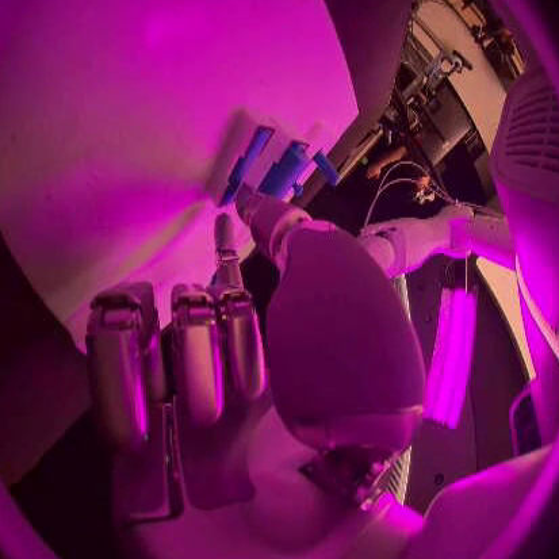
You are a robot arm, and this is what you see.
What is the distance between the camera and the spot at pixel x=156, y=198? 7.8 centimeters
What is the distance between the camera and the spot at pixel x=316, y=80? 9.9 centimeters
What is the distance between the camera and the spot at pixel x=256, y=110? 8.7 centimeters
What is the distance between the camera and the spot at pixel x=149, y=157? 5.7 centimeters
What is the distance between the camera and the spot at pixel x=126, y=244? 7.9 centimeters
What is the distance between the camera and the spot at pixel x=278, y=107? 9.8 centimeters
